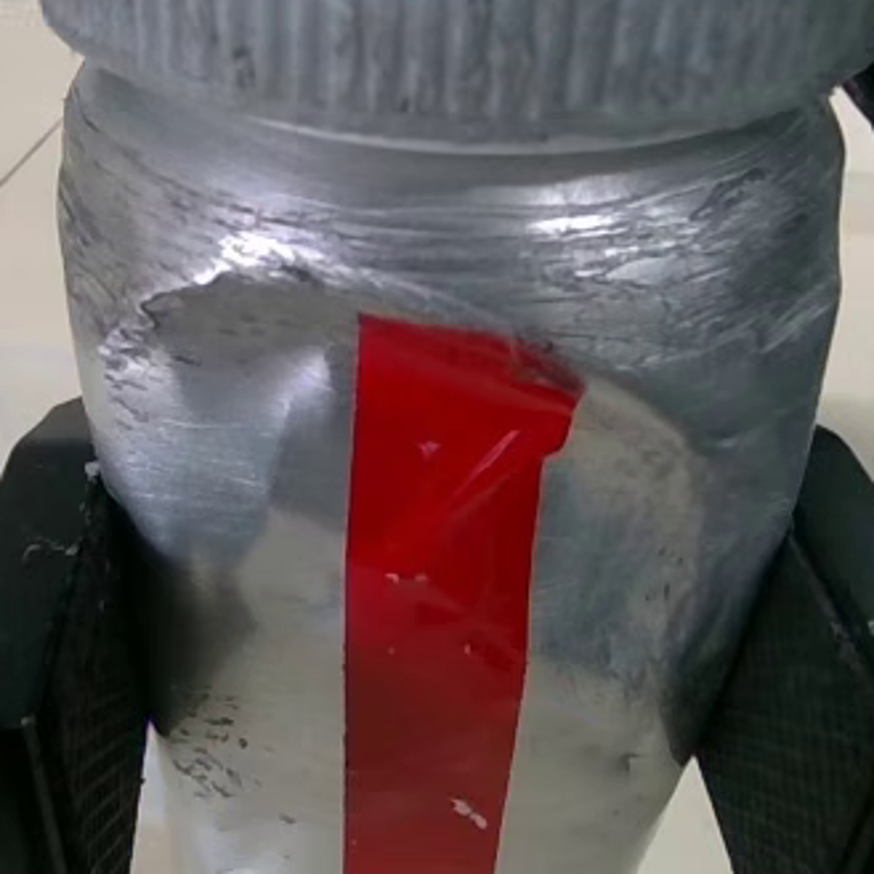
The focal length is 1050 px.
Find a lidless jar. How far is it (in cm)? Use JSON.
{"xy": [452, 166], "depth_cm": 5.3}
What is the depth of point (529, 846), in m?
0.076
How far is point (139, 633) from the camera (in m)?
0.078
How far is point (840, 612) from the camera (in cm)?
6.2
